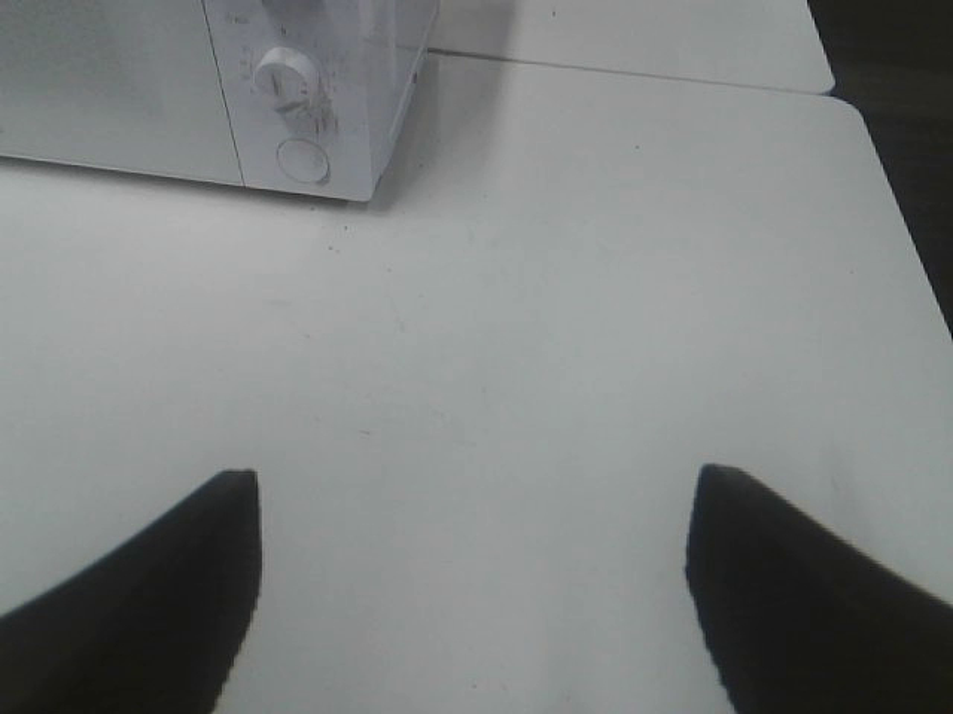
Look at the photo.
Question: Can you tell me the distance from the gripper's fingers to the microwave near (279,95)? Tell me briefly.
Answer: I estimate 39.7 centimetres.

